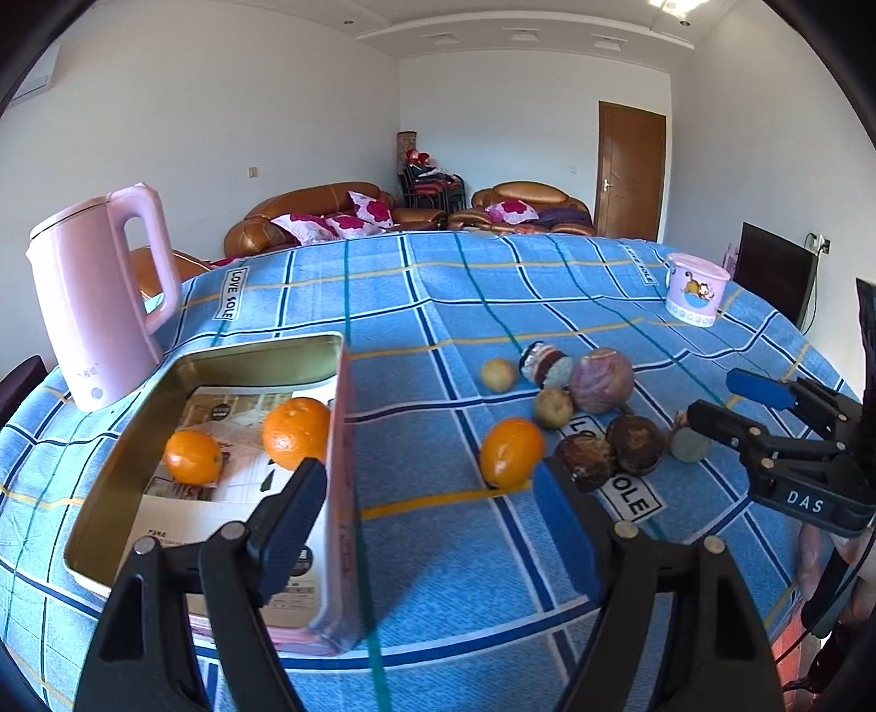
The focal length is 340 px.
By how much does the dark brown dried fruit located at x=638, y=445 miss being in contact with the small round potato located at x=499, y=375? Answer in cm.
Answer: 7.9
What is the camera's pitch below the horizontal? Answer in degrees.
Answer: 32
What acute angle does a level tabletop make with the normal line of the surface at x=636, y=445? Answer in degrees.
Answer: 61
